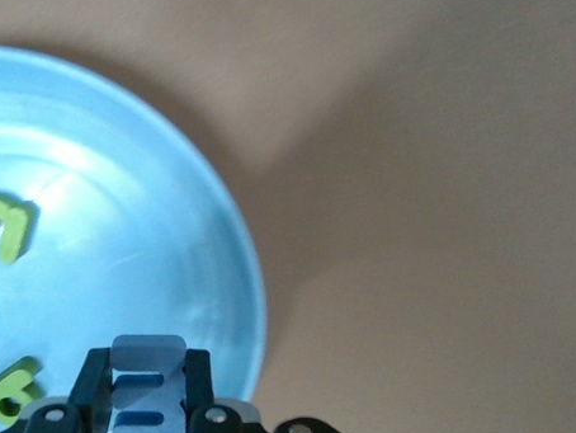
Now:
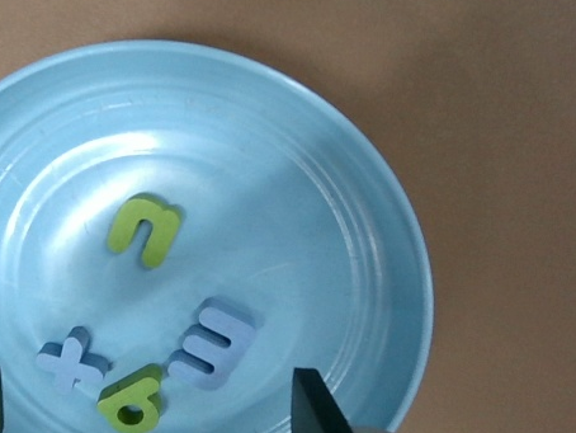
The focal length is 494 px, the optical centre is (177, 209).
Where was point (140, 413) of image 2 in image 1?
[17, 404]
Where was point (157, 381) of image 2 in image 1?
[30, 373]
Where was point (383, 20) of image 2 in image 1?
[204, 11]
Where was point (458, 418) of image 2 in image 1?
[325, 395]
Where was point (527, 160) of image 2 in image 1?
[358, 141]
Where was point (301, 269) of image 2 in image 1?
[153, 258]
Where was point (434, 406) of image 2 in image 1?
[301, 385]
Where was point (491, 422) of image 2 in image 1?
[356, 397]
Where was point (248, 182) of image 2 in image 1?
[92, 176]
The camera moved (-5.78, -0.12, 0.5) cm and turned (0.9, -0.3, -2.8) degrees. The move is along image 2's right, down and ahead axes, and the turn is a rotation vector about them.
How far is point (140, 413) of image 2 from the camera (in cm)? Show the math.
Same point in image 1: (17, 404)
Lens distortion: small
Without the rotation = (17, 404) rotated by (-0.9, 0.3, 2.8) degrees = (9, 405)
Disparity in x = 9 − 140 = -131 px
Pixels from centre = 9 − 177 = -168 px
Depth = (focal length × move right − pixels from centre × move ahead) / disparity = (494 × (-5.78) − (-168) × 0.5) / (-131) = (-2855.32 − (-84)) / (-131) = -2771.32 / (-131) = 21.2 cm
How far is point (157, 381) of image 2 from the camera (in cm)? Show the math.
Same point in image 1: (30, 373)
Lens distortion: small
Without the rotation = (30, 373) rotated by (-0.9, 0.3, 2.8) degrees = (24, 374)
Disparity in x = 24 − 157 = -133 px
Pixels from centre = 24 − 177 = -153 px
Depth = (focal length × move right − pixels from centre × move ahead) / disparity = (494 × (-5.78) − (-153) × 0.5) / (-133) = (-2855.32 − (-76.5)) / (-133) = -2778.82 / (-133) = 20.9 cm
